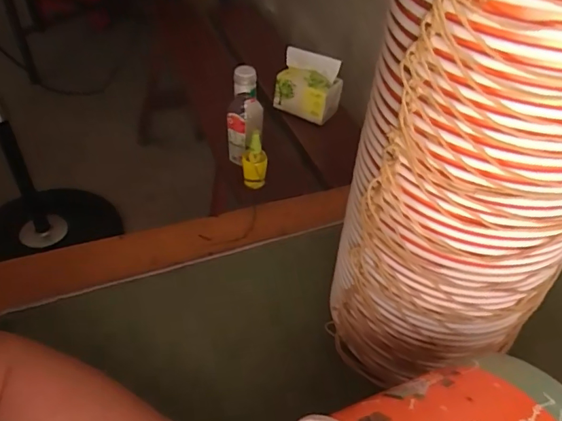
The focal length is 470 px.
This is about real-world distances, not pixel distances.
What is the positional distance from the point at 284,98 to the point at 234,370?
750mm

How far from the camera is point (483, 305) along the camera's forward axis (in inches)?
13.05

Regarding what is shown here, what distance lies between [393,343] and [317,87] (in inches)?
29.61

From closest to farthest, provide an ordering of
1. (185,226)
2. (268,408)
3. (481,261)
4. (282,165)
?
(481,261) → (268,408) → (185,226) → (282,165)

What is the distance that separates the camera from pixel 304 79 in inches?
41.02

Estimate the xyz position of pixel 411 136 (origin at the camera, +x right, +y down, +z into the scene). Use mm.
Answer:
(76, -43, 274)

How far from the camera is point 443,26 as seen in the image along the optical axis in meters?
0.228

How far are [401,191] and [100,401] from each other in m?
0.248

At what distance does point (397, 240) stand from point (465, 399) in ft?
0.346

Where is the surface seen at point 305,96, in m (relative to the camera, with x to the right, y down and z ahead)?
(0.053, -0.250, 1.030)

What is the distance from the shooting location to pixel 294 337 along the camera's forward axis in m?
0.444

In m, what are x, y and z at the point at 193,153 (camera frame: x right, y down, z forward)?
(-0.316, -0.207, 1.707)

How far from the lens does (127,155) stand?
69.60 inches

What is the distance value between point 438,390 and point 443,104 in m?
0.164

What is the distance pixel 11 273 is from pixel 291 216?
0.312 metres

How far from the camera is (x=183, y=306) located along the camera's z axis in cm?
45.5

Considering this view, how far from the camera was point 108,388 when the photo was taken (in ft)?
1.101

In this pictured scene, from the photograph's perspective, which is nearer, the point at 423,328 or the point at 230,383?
the point at 423,328

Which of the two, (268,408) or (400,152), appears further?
(268,408)

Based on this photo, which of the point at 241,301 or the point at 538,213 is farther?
the point at 241,301

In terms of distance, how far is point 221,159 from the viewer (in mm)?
1692

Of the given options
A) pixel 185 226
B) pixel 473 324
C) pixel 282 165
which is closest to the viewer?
pixel 473 324

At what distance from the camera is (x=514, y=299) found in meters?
0.329
